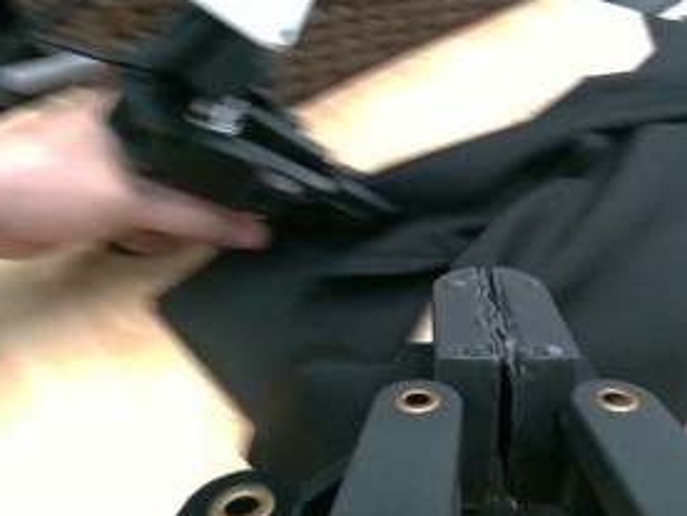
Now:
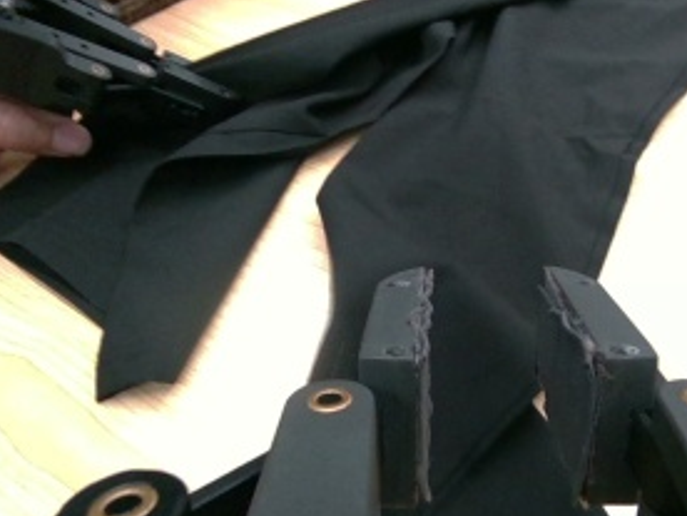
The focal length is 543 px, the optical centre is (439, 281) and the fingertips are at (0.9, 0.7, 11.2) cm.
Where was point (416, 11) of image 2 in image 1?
[571, 131]
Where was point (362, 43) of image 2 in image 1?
[513, 164]
